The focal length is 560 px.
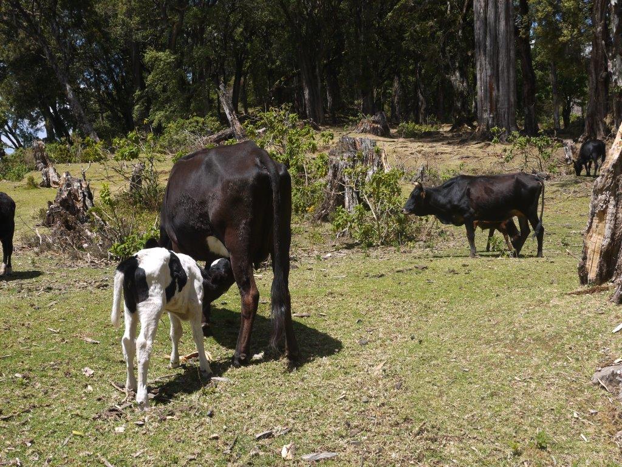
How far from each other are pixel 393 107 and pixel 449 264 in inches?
1659

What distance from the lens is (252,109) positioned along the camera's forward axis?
52.6m

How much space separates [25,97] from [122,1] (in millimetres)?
10828

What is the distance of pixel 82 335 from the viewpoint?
711 cm

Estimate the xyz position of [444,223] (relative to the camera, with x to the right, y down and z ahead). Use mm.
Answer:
(3139, -235, 13148)

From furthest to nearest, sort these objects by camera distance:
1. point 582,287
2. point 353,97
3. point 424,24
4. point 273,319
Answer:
point 353,97, point 424,24, point 582,287, point 273,319

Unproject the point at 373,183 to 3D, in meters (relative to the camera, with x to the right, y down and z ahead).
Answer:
(1.48, -1.17, 13.23)

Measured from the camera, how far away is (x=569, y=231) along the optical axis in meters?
14.2

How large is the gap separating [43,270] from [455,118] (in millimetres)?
29855

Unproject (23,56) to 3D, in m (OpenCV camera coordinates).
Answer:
(-19.58, -12.08, 38.28)

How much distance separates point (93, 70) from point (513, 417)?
4565cm

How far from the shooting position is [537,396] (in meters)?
5.21

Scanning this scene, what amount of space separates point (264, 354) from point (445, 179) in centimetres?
1089

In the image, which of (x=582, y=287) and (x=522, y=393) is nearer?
(x=522, y=393)

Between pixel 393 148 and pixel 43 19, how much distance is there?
2571cm

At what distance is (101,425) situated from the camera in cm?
503

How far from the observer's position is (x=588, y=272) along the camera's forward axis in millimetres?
7312

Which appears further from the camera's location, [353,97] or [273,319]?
[353,97]

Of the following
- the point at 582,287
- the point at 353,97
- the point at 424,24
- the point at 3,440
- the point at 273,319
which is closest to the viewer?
the point at 3,440

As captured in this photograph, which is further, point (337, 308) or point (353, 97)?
point (353, 97)

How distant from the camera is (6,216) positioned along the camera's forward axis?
10758mm

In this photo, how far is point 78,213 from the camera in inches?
526

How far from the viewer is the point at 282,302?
6137 millimetres
